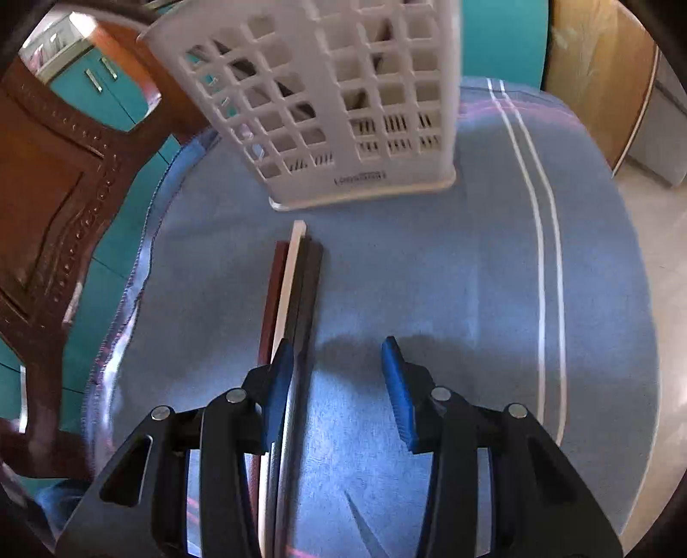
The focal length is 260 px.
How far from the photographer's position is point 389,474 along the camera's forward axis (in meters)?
0.099

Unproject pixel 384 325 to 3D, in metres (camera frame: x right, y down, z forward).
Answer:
(0.023, 0.024, 0.134)

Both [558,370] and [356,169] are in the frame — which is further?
[356,169]

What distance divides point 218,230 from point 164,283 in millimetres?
62

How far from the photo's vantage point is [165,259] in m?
0.186

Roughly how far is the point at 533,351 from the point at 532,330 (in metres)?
0.011

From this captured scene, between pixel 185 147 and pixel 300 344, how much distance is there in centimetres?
25.4

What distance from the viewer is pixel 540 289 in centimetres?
11.5

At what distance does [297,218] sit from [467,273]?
0.381ft

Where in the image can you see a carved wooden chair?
(51, 206)

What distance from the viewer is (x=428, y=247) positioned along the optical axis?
5.72 inches

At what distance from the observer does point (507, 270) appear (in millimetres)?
126

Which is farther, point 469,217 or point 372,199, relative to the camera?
point 372,199

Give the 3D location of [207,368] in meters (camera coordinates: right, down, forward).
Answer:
(-0.084, 0.056, 0.144)

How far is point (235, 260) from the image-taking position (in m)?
0.175

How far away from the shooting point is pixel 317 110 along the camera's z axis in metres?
0.114

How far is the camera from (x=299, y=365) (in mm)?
135

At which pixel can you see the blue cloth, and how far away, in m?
(429,279), 0.137 m

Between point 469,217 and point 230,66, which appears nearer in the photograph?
point 230,66
